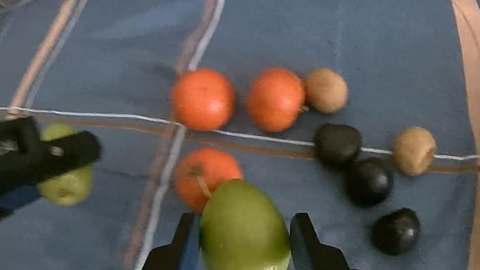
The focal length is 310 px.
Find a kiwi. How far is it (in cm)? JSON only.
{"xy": [325, 89], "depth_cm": 16.0}
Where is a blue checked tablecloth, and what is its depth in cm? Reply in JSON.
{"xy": [343, 1], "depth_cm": 19.9}
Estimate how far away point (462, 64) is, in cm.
15.6
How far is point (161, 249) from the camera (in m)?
0.09
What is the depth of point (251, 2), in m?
0.22
